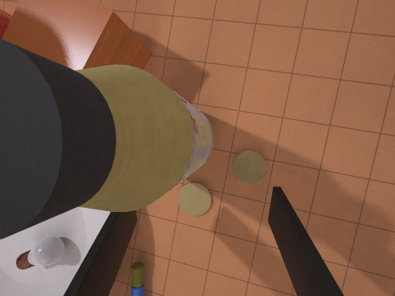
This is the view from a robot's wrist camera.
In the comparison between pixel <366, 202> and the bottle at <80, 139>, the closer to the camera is the bottle at <80, 139>.
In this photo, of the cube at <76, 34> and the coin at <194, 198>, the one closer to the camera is the cube.
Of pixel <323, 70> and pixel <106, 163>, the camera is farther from pixel <323, 70>.
